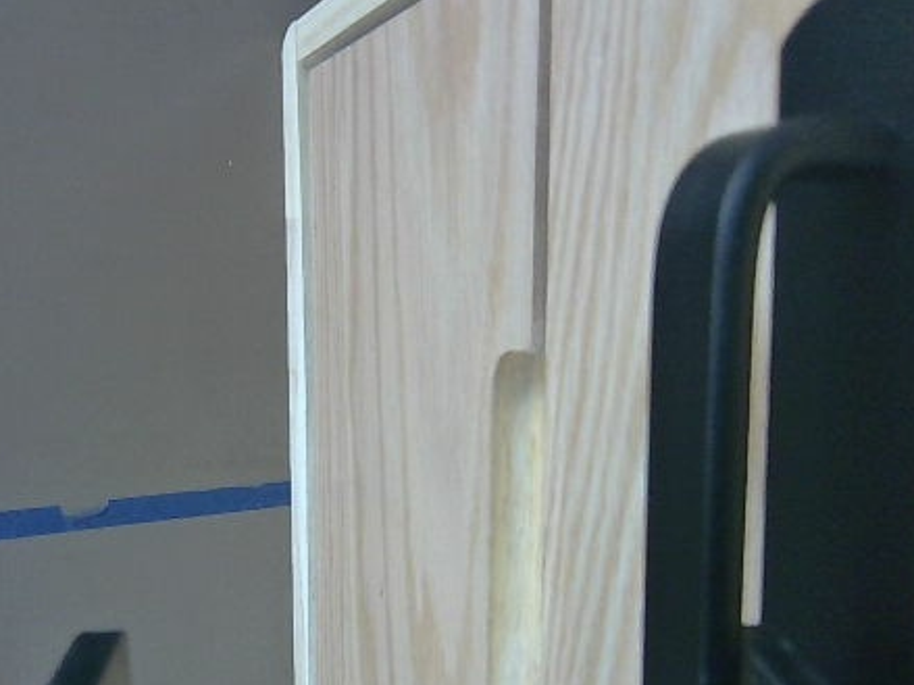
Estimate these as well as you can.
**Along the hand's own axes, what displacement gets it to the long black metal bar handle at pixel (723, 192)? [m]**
right: 0.036 m, up: 0.074 m, back: 0.020 m

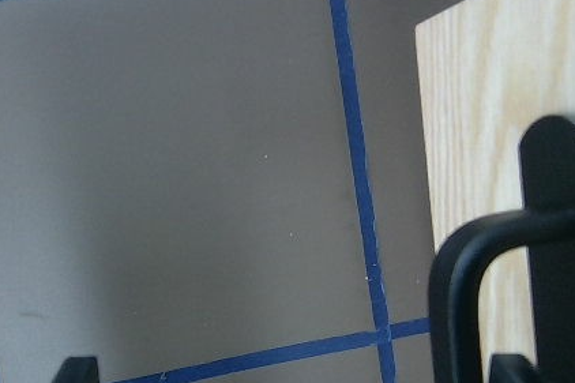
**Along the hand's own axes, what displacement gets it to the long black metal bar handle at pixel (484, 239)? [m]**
right: 0.045 m, up: 0.034 m, back: 0.000 m

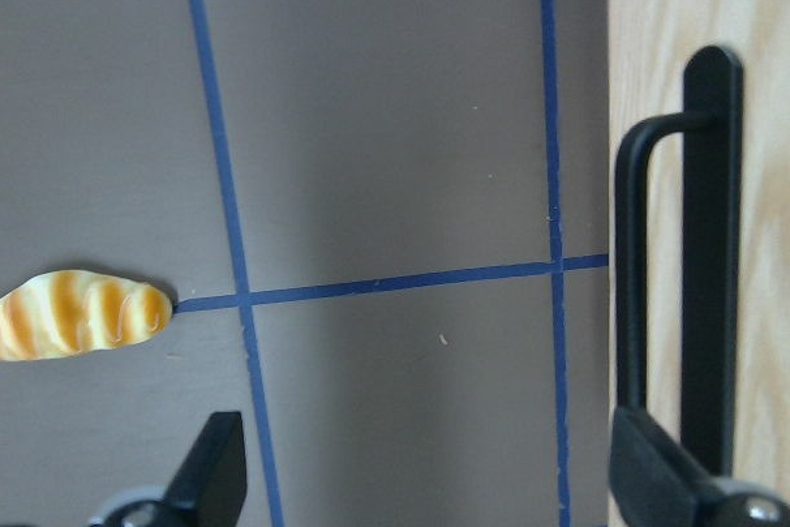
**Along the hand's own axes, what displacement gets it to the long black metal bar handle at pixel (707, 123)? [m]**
right: 0.123 m, up: 0.080 m, forward: 0.121 m

